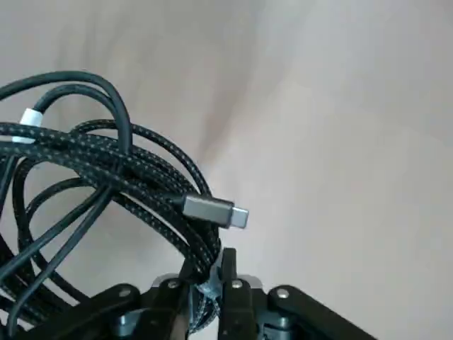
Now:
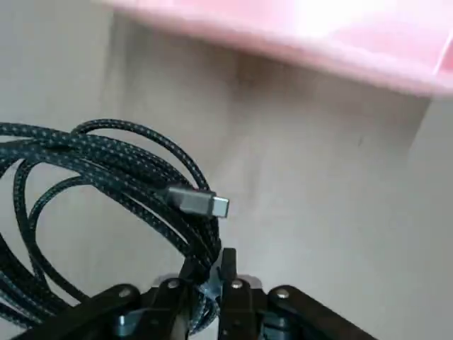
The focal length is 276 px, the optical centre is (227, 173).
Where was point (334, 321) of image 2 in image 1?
on the gripper
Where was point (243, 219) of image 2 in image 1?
[347, 70]
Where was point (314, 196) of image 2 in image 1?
[439, 44]
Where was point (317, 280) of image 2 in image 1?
[415, 154]
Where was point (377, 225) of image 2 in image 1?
out of view
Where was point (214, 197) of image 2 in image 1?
moved
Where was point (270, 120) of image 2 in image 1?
out of view
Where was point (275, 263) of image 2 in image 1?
[373, 131]
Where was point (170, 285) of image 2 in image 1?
on the gripper
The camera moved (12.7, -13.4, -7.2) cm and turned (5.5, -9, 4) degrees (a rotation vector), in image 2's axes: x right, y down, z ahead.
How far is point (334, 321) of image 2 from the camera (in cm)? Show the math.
Match in image 1: it moves with the camera, so can't triangulate
Estimated depth ≈ 8.6 cm
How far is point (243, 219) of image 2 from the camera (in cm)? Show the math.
Match in image 1: (347, 70)
Lens distortion: small
Without the rotation = (347, 70) rotated by (-5.5, 9, -4) degrees = (390, 82)
Disparity in x = 390 - 243 = 147 px
Pixels from centre = 390 - 227 = 163 px
Depth = (focal length × move right - pixels from centre × move ahead) / disparity = (276 × 12.7 - 163 × (-7.2)) / 147 = (3505.2 - (-1173.6)) / 147 = 4678.8 / 147 = 31.8 cm
